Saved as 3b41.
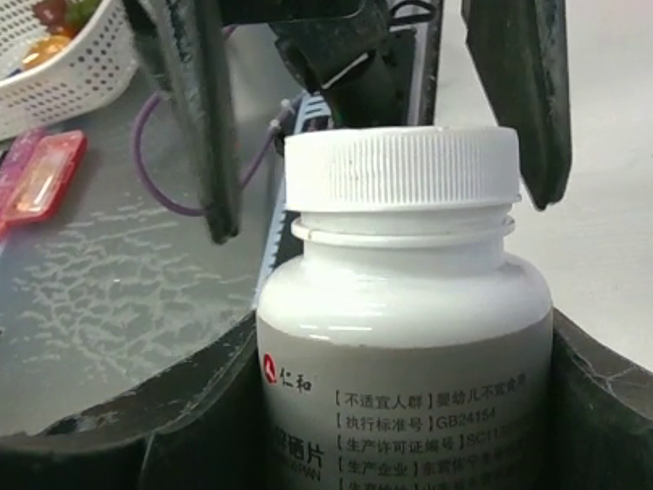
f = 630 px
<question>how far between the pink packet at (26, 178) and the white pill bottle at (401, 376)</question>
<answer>About 0.743 m</answer>
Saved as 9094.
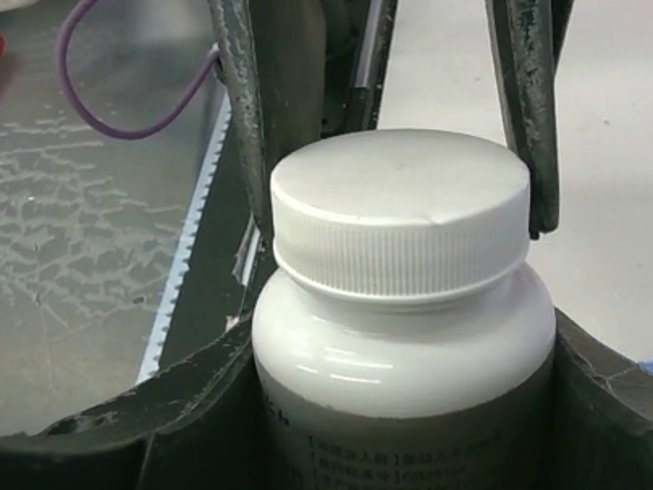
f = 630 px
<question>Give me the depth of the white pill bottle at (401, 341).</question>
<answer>About 0.085 m</answer>
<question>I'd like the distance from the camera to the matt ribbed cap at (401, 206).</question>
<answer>About 0.081 m</answer>
